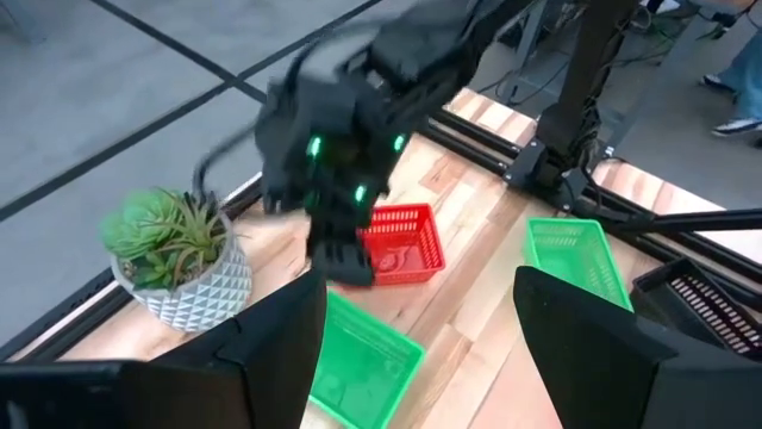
### Is it a move to the right to line the TCP up with the green basket at (x=369, y=362)? (yes/no)
No.

### How far in front of the end effector tip, along its axis, is the green basket at (x=369, y=362)?
Approx. 302 millimeters.

